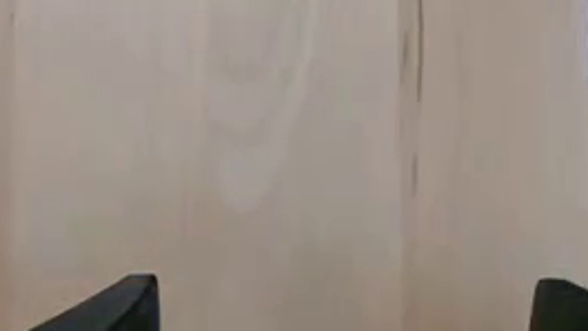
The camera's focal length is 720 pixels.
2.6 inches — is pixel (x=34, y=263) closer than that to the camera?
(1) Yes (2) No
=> 2
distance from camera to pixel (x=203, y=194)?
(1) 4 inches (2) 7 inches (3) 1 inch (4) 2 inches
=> 2
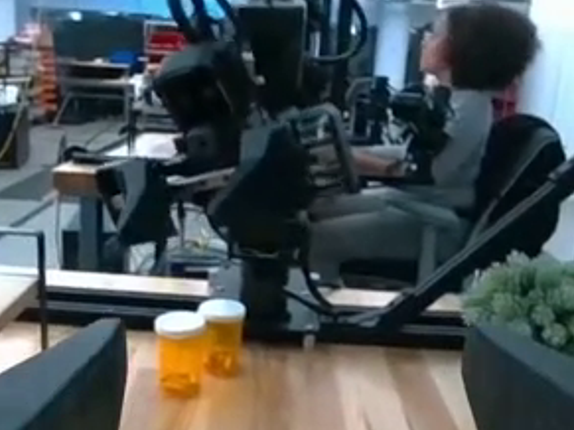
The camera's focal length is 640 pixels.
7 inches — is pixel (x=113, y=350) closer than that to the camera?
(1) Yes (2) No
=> 1
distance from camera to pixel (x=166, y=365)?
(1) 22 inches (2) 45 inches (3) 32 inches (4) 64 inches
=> 1
